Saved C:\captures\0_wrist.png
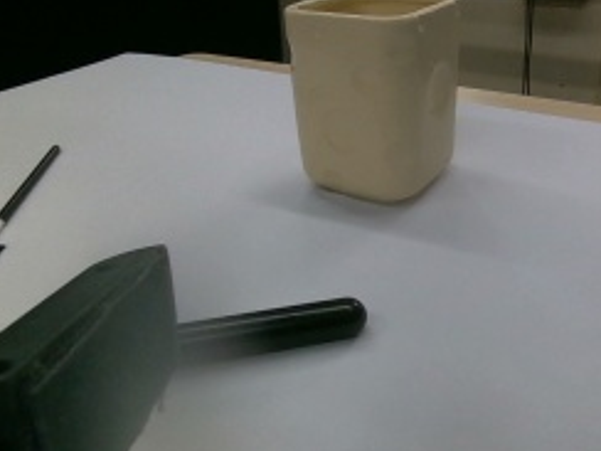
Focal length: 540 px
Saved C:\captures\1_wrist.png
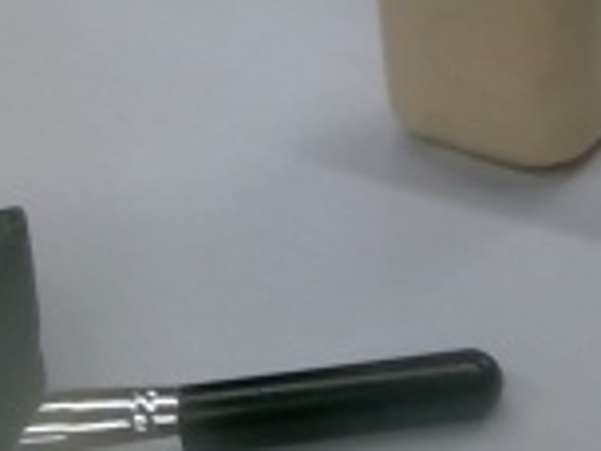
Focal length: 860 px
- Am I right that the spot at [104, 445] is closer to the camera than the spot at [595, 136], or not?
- yes
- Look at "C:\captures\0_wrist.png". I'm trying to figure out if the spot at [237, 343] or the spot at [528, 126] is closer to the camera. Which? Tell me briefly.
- It looks like the spot at [237, 343] is nearer.
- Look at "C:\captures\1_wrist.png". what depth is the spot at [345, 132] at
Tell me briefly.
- Estimated at 33.9 cm.
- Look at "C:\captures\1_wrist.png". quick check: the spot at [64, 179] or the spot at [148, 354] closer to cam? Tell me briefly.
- That's the spot at [148, 354].
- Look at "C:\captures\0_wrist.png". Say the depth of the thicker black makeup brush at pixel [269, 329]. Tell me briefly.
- Looks like 22.2 cm.
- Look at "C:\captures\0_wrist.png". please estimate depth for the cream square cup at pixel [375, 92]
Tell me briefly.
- 27.8 cm from the camera.
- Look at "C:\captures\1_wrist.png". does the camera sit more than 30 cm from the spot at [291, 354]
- no
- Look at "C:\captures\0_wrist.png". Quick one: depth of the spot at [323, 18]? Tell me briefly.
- Approximately 27.6 cm.
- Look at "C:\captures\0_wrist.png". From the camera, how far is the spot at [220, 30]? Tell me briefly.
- The spot at [220, 30] sits about 132.3 cm away.
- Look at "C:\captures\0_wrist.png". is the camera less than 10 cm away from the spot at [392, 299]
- no
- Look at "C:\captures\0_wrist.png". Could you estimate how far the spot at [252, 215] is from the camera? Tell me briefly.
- Close to 32.7 cm.
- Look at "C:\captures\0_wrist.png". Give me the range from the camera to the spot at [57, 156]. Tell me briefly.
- Roughly 43.8 cm.
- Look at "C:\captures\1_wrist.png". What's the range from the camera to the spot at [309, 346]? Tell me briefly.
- About 24.5 cm.
